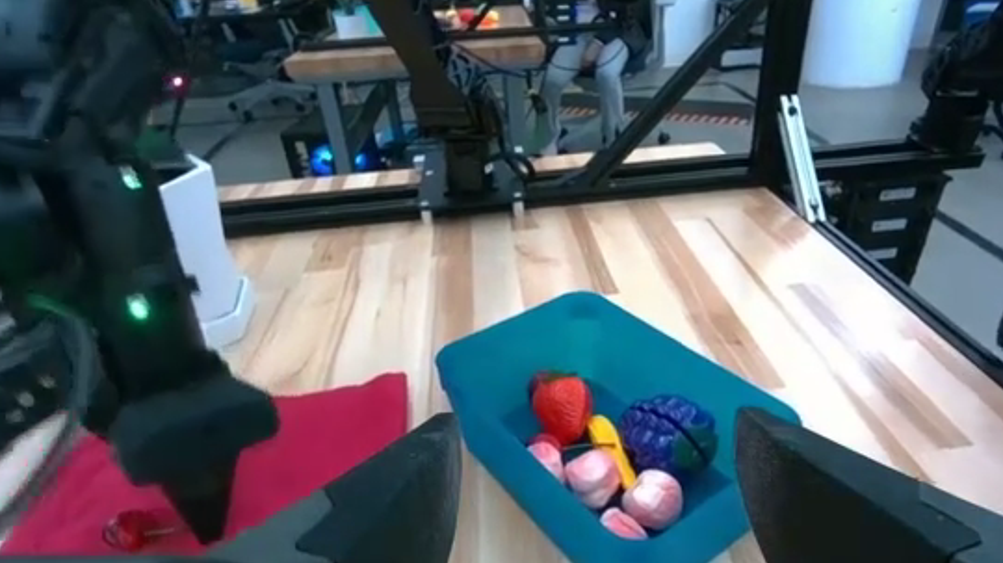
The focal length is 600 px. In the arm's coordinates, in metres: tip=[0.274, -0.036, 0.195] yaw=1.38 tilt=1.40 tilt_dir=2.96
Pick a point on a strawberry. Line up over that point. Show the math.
Strawberry: at (561, 400)
Going straight down, the gripper lands: below the picture
Error right in the picture ≈ -0.004 m
Error up in the picture ≈ 0.223 m
Picture right, in the arm's axes = (cos(yaw), sin(yaw)) = (cos(1.38), sin(1.38)) = (0.190, 0.982)
Picture up, in the arm's axes = (-sin(yaw), cos(yaw)) = (-0.982, 0.190)
Move = error right × picture right + error up × picture up = -0.004 × (0.190, 0.982) + 0.223 × (-0.982, 0.190) = (-0.220, 0.038) m
New position = tip + move = (0.274, -0.036) + (-0.220, 0.038) = (0.054, 0.002) m
Length of the move = √((-0.220)² + 0.038²) = 0.223 m
Lined up to begin with (within 0.02 m)? 0.223 ≥ 0.02, so no
